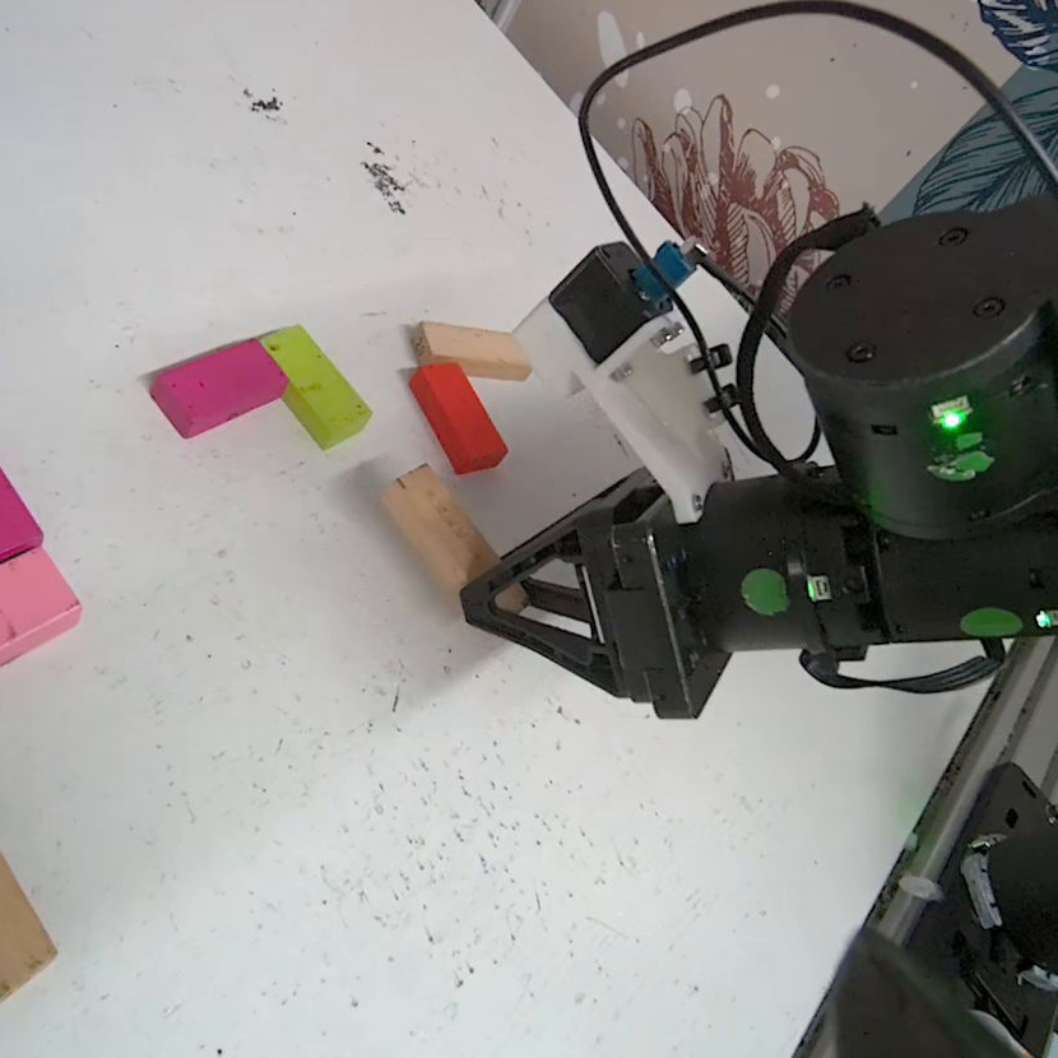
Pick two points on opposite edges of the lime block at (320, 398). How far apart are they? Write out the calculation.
Physical size ≈ 6.7 cm
Opposite edges: (269, 333), (352, 438)
Size in the image = √((352 - 269)² + (438 - 333)²) = 134 px
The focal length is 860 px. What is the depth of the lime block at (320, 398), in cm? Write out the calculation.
Depth = focal length · physical size / size in the image = 860 · 6.7 / 134 = 43.0 cm
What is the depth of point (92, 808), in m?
0.295
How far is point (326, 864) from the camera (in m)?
0.320
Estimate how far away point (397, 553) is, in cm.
41.5
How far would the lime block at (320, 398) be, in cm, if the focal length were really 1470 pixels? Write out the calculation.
Depth = focal length · physical size / size in the image = 1470 · 6.7 / 134 = 73.5 cm
